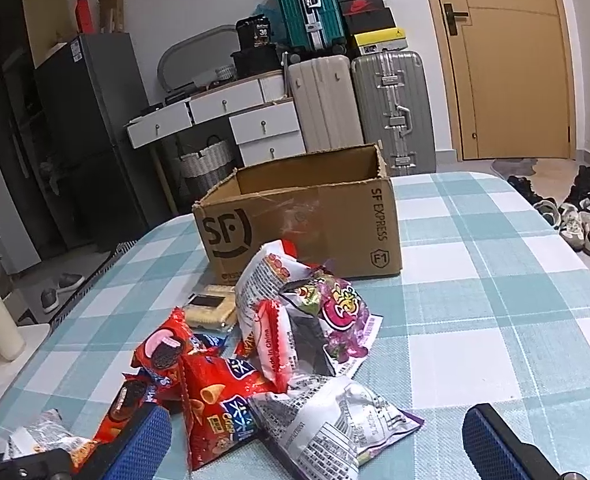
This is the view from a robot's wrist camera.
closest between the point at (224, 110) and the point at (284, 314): point at (284, 314)
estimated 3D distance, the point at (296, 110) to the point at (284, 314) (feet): 6.3
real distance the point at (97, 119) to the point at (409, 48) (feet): 7.1
